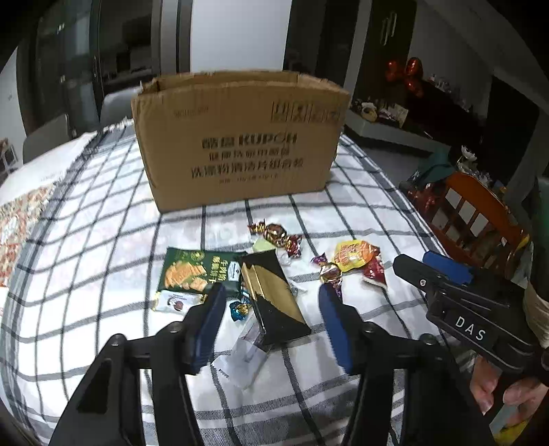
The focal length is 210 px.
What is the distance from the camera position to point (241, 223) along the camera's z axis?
9.83 inches

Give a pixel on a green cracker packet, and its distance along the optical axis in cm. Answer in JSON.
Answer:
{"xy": [185, 270], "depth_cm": 18.8}

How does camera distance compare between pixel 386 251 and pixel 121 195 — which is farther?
pixel 121 195

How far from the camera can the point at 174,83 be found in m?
0.230

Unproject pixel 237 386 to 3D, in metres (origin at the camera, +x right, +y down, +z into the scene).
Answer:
(-0.027, 0.122, 0.134)

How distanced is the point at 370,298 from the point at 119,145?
581 mm

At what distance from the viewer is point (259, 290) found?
0.549 feet

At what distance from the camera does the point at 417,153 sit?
2.327m

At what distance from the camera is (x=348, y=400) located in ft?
0.424

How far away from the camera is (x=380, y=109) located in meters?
1.938

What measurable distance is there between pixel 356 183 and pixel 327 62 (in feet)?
10.342

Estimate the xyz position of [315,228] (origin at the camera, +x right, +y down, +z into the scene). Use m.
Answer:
(0.053, -0.006, 0.256)

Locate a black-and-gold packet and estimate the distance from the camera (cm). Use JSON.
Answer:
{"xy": [274, 298], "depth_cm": 16.5}

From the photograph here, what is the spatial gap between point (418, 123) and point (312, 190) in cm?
301.4

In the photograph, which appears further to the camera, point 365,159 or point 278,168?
point 365,159

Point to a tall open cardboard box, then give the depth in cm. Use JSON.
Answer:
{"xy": [237, 137], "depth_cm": 19.9}

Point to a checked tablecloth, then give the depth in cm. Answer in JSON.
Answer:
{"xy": [102, 260], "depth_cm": 19.1}

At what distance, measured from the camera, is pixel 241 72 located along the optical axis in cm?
25.1

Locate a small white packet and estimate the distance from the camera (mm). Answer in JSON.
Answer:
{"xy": [175, 302], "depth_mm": 167}

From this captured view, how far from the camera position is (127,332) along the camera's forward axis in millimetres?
147

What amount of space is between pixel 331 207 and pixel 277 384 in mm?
228

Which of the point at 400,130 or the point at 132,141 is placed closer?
the point at 132,141
